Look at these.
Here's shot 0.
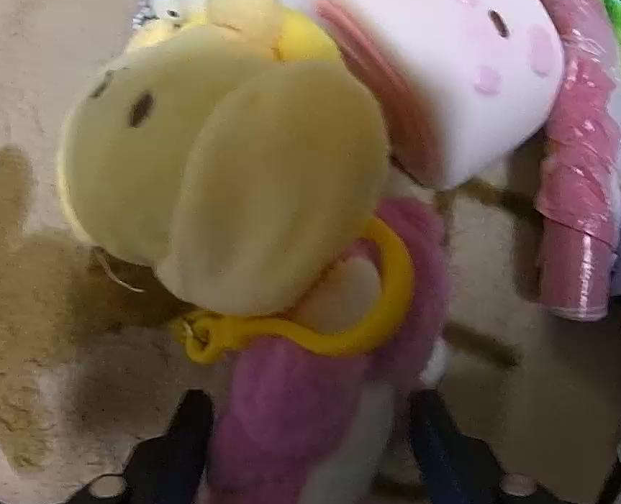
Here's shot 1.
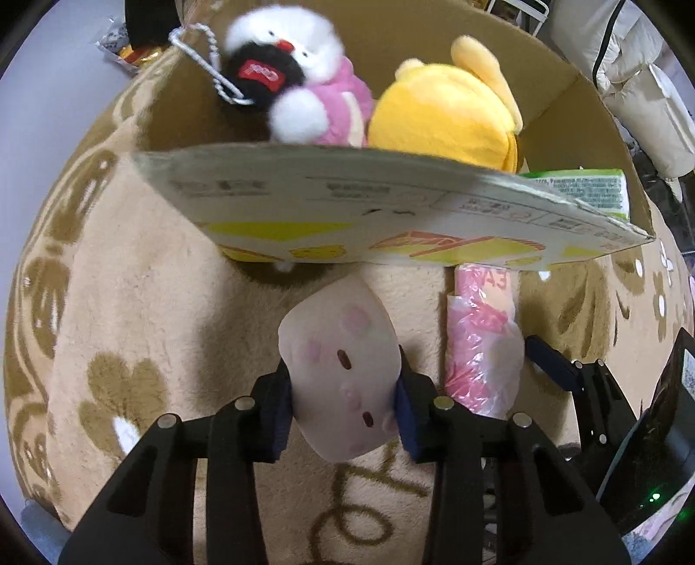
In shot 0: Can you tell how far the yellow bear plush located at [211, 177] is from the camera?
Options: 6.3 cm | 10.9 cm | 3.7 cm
6.3 cm

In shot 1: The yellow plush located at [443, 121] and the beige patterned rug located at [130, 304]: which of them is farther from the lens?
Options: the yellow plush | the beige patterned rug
the beige patterned rug

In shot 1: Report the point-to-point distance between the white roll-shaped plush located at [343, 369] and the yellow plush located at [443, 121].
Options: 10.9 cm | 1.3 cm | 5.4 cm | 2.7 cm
10.9 cm

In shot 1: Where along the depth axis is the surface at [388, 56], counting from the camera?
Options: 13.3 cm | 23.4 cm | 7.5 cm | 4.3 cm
13.3 cm

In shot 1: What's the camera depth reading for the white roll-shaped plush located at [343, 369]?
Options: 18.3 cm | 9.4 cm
9.4 cm

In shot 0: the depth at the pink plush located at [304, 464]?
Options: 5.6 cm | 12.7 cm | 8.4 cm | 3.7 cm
8.4 cm

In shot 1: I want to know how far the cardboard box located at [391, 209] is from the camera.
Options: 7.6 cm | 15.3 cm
7.6 cm

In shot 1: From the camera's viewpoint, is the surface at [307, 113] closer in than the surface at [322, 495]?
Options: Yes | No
Yes

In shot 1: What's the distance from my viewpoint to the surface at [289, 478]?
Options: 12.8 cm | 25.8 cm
12.8 cm

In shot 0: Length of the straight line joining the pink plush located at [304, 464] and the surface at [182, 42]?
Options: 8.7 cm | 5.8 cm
8.7 cm

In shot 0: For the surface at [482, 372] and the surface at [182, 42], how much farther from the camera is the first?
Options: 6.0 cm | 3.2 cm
6.0 cm

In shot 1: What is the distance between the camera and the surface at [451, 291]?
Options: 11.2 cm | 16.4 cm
16.4 cm

